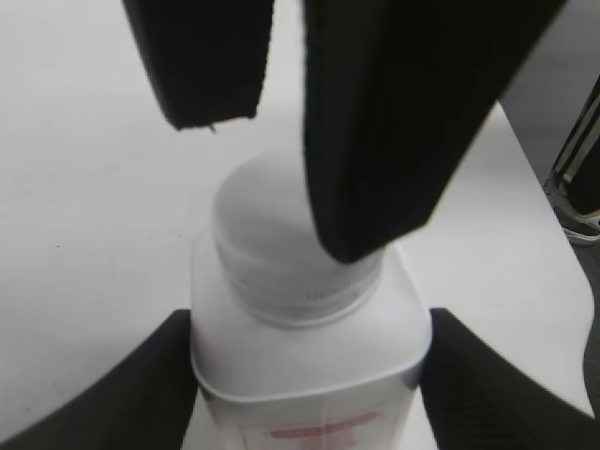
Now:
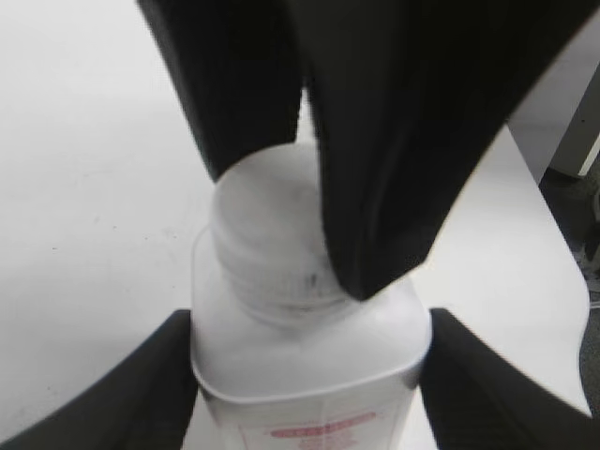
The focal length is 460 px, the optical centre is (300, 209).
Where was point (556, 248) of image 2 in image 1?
[561, 247]
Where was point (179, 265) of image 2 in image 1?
[181, 263]
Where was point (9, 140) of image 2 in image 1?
[13, 137]
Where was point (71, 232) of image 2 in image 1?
[74, 229]
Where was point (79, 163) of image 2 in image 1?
[82, 161]
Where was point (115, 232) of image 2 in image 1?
[118, 229]
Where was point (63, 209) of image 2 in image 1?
[66, 207]
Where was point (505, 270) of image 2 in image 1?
[509, 269]
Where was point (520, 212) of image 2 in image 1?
[525, 210]
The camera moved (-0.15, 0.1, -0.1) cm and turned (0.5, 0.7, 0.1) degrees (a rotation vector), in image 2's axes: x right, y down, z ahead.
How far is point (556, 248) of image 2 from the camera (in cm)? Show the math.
Match in image 1: (561, 247)
Lens distortion: small
With the camera's turn undone = (561, 247) rotated by (-0.5, -0.7, -0.1) degrees = (554, 250)
Parallax in x = 554 - 556 = -2 px, too small to triangulate
Depth by eye ≈ 20.8 cm
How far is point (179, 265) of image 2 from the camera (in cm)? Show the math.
Match in image 1: (181, 263)
Lens distortion: small
With the camera's turn undone = (181, 263) rotated by (-0.5, -0.7, -0.1) degrees = (175, 267)
Parallax in x = 175 - 179 = -4 px, too small to triangulate
Depth by eye ≈ 20.3 cm
